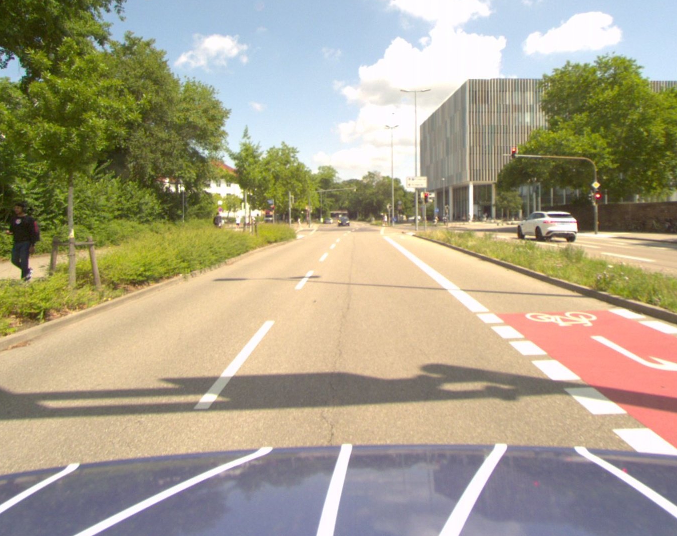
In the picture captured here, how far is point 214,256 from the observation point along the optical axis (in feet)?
45.6

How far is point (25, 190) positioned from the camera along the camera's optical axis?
14.1 m

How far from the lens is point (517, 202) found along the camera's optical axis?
7103 cm

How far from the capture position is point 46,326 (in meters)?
7.07

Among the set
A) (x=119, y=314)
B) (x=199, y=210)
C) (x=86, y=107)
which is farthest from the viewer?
(x=199, y=210)

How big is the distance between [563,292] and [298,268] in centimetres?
807

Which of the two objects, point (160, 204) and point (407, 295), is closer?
point (407, 295)

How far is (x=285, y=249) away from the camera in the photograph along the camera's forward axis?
21.9 m

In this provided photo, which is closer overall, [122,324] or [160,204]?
[122,324]

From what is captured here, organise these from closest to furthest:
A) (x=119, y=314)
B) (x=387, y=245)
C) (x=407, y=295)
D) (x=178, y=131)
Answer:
(x=119, y=314), (x=407, y=295), (x=387, y=245), (x=178, y=131)

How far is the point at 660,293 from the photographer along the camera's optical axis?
7.71 metres

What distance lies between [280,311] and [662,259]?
48.3 feet

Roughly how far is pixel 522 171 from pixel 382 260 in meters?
34.5

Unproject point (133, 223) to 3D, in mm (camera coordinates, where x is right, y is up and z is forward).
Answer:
(-10133, 2229, 22685)

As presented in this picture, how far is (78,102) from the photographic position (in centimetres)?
760

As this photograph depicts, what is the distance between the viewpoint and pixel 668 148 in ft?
125

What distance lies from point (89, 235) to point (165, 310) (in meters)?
12.5

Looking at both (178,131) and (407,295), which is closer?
(407,295)

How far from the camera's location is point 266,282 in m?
11.6

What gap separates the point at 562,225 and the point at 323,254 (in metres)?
13.1

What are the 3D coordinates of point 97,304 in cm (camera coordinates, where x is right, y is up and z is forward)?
(-426, -61, 825)

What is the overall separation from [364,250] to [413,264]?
19.6 ft

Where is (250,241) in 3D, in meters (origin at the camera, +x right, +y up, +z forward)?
(-3.65, 1.13, 18.88)
